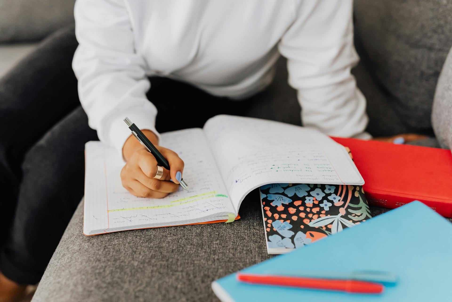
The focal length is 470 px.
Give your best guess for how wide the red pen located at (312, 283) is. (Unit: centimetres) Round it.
1 centimetre or so.

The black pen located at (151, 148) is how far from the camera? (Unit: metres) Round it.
About 0.53 metres.

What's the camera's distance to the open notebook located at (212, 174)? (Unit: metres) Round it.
The open notebook located at (212, 174) sits about 0.56 metres away.

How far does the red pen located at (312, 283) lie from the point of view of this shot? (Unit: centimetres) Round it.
40 centimetres or so.

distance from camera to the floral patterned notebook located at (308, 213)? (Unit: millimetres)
It's about 504 millimetres away.

